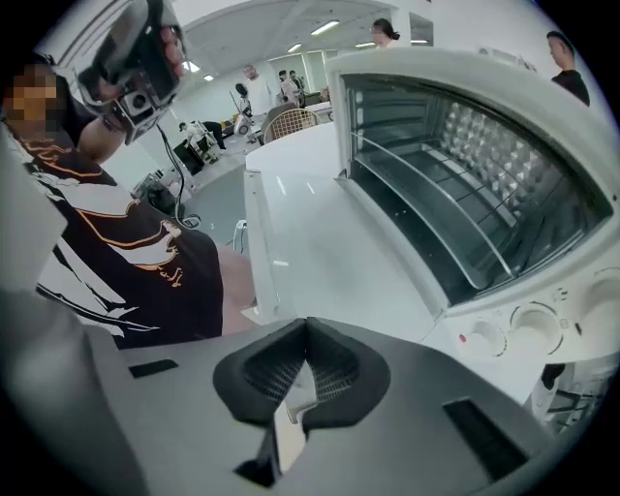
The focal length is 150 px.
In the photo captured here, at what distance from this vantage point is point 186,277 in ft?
0.657

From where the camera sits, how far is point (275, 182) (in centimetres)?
45.6

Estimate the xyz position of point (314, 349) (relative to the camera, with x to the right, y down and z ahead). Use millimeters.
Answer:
(5, 74, 92)

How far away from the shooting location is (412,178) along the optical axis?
23.9cm

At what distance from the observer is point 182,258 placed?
8.24 inches

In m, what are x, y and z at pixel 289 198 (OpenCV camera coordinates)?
(-0.053, -0.136, 0.402)

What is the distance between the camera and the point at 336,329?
0.084m

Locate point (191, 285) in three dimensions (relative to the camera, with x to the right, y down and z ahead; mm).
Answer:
(-196, 66, 204)

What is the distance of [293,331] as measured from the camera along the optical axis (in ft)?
0.292

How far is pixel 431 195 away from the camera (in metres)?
0.211

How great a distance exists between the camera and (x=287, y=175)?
46.3cm

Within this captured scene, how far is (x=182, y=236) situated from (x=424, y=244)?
1.507 ft

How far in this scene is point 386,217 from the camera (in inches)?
10.80
